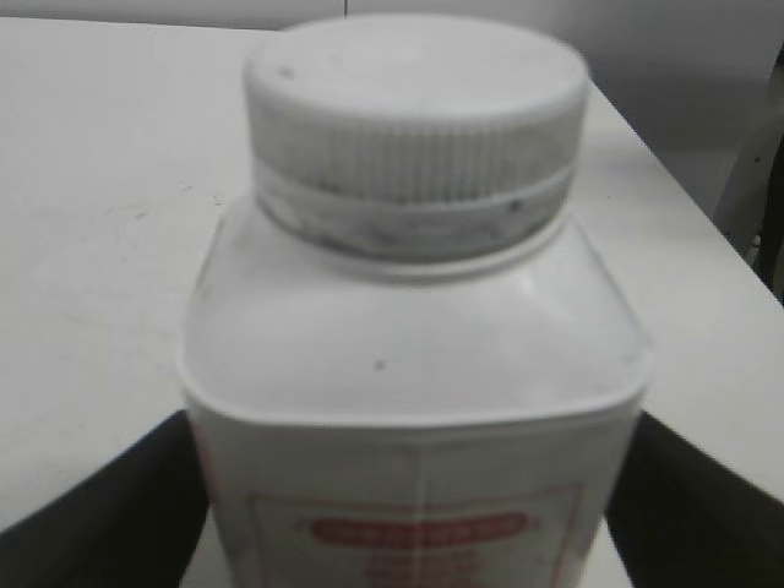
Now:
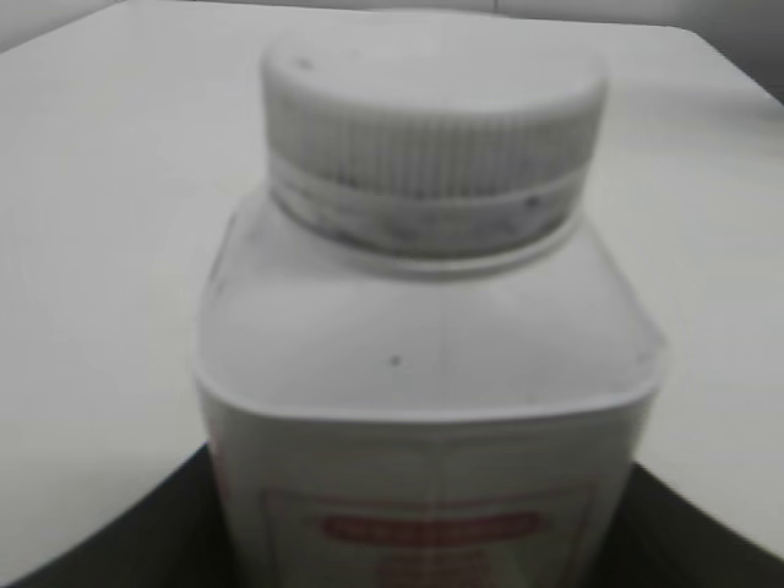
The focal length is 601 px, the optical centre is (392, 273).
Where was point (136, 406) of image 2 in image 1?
out of view
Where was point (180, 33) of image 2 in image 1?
out of view
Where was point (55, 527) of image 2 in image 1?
out of view
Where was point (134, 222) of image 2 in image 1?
out of view
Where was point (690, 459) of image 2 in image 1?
out of view
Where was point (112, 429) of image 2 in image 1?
out of view
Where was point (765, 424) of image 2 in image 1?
out of view
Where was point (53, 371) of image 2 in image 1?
out of view
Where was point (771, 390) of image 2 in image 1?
out of view
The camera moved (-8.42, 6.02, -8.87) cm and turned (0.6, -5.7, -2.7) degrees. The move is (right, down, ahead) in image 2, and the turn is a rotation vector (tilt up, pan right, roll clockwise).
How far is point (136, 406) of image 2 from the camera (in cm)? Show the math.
In image 1: out of view, so can't triangulate
Depth by eye ≈ 18.4 cm
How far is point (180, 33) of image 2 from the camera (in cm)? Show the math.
In image 1: out of view, so can't triangulate
Depth by eye ≈ 53.9 cm
